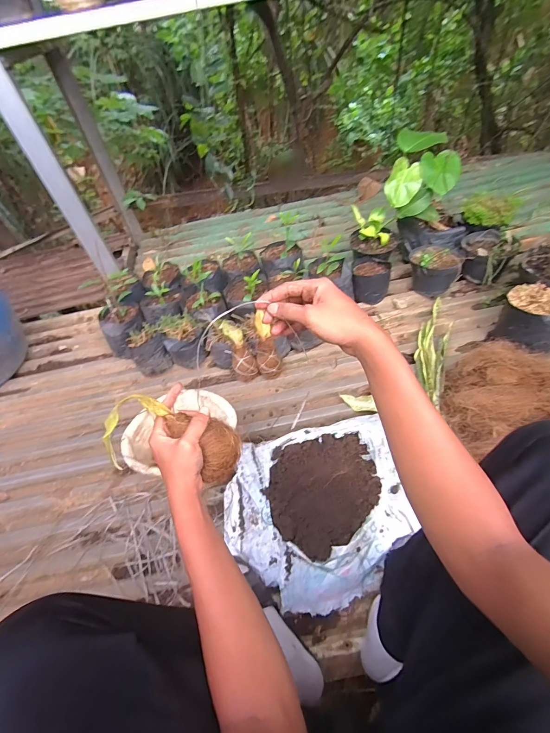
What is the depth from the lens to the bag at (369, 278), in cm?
120.4
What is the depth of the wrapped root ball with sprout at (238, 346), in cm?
102.8
